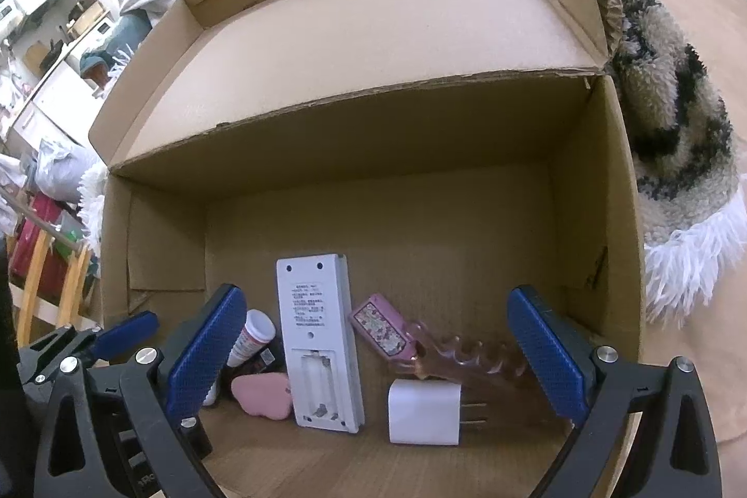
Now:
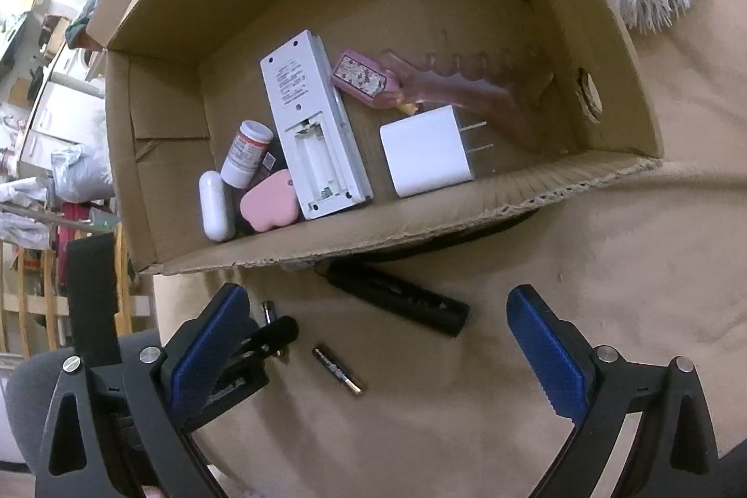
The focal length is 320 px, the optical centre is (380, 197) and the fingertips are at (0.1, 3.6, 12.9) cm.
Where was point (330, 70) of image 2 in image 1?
[351, 309]
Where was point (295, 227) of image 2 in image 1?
[284, 425]
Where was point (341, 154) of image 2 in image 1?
[345, 393]
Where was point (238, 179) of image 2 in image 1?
[232, 361]
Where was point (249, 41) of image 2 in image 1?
[271, 214]
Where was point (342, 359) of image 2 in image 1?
out of view
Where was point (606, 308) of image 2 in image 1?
out of view
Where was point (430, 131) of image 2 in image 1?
[434, 405]
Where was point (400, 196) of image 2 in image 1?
[390, 441]
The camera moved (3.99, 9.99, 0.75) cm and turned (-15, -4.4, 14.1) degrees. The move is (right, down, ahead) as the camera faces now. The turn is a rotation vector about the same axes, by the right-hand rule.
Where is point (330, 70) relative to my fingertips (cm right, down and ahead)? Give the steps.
In image 1: (351, 309)
Lens distortion: too large to triangulate
Depth by eye ≈ 19.7 cm
Right of the camera ≈ -3.3 cm
Down from the camera ≈ -8.4 cm
Offset = (right, down, depth) - fingertips = (-3.3, -8.4, 19.7) - (0.1, 3.6, 12.9) = (-3.4, -12.0, 6.8) cm
Would the fingertips close on that exact spot? no
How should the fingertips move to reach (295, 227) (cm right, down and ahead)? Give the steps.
In image 1: (284, 425)
Lens distortion: too large to triangulate
Depth by eye ≈ 19.3 cm
Right of the camera ≈ -5.3 cm
Down from the camera ≈ 1.8 cm
Offset = (right, down, depth) - fingertips = (-5.3, 1.8, 19.3) - (0.1, 3.6, 12.9) = (-5.4, -1.8, 6.4) cm
Would the fingertips close on that exact spot? no
